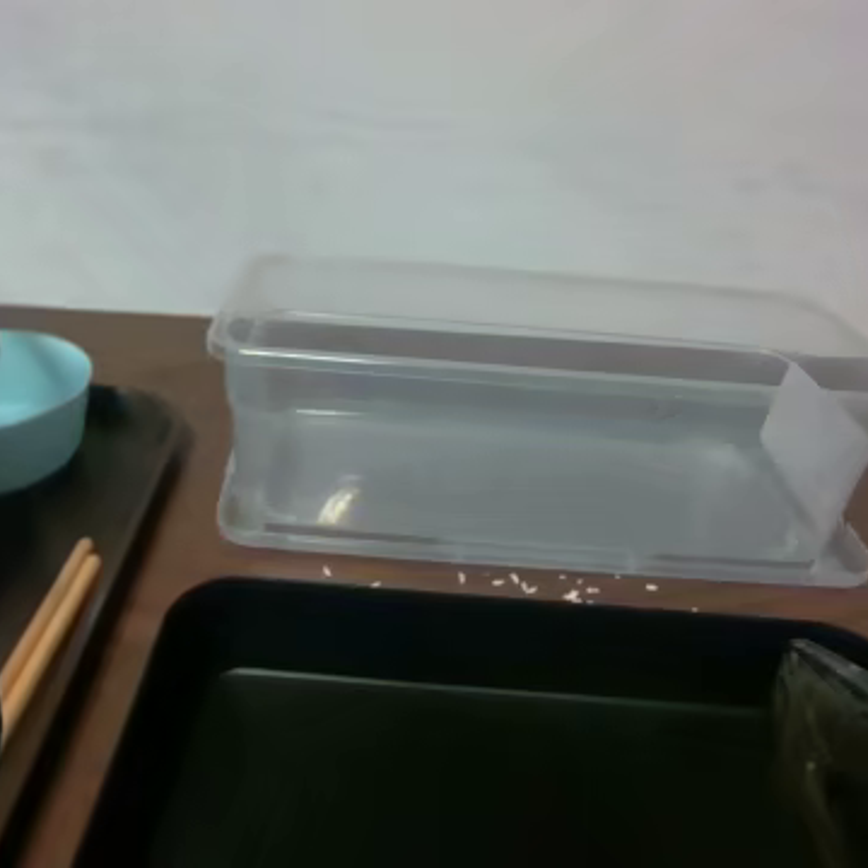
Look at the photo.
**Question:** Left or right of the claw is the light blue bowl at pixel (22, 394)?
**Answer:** left

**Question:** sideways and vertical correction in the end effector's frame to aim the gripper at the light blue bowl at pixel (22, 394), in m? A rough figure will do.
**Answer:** left 0.20 meters, then down 0.10 meters

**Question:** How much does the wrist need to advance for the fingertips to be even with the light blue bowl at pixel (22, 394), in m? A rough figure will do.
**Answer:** about 0.35 meters

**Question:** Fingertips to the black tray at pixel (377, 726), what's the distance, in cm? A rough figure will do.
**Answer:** about 21 centimeters

